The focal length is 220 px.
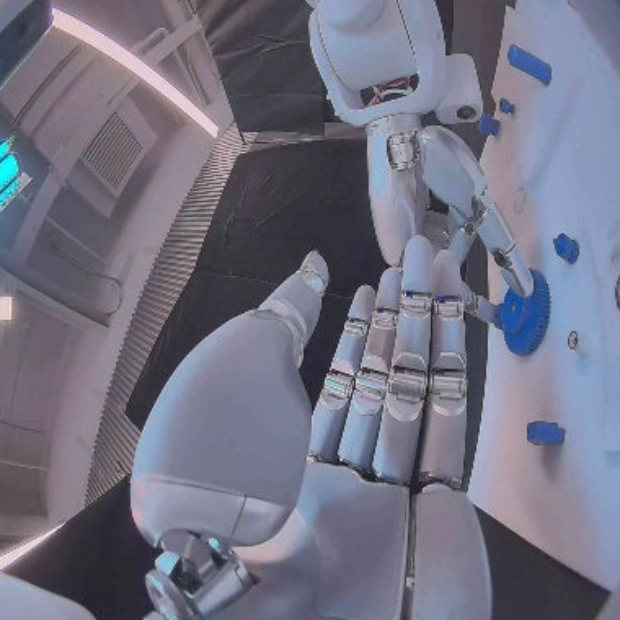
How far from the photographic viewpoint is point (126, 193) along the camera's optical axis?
64.83 inches

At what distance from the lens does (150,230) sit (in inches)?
61.44

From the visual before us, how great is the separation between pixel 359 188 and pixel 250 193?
24.27 inches

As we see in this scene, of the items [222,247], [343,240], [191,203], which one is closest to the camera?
[343,240]

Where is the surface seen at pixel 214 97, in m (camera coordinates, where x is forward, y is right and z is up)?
(2.111, -1.106, 2.122)

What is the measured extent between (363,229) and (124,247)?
6.465 feet

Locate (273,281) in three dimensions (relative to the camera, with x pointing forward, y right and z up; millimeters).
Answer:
(928, -155, 99)

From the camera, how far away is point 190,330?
39.16 inches

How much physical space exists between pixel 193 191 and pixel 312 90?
111.7 cm

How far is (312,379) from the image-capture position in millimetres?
750

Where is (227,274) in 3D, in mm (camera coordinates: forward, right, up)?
(1035, -402, 143)

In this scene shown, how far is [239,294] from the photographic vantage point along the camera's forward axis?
3.187 ft

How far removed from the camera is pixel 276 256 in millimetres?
969

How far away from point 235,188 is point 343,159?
2.152 ft

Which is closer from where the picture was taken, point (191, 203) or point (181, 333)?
point (181, 333)

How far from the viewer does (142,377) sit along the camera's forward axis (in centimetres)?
94.9

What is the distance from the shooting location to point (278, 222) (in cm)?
103.4

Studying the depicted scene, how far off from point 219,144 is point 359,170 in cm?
141.3

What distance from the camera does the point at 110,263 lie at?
4.841 ft

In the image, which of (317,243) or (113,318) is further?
(113,318)

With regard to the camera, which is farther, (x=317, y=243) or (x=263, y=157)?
(x=263, y=157)

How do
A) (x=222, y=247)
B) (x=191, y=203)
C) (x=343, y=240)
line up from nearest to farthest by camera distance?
1. (x=343, y=240)
2. (x=222, y=247)
3. (x=191, y=203)

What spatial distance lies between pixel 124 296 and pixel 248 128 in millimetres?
1401
